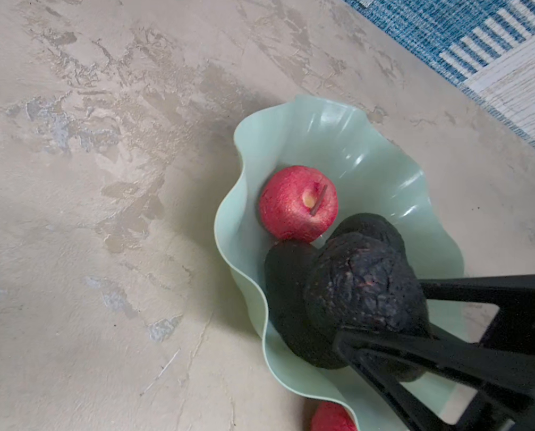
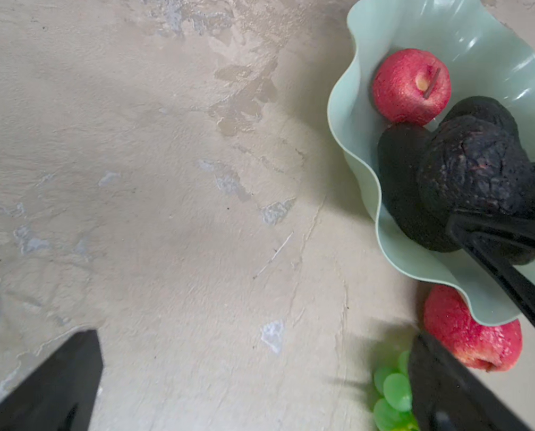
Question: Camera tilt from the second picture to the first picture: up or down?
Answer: Up.

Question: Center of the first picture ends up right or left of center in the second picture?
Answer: Right.

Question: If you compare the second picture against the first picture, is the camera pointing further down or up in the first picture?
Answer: Up.

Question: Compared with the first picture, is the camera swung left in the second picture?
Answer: Yes.

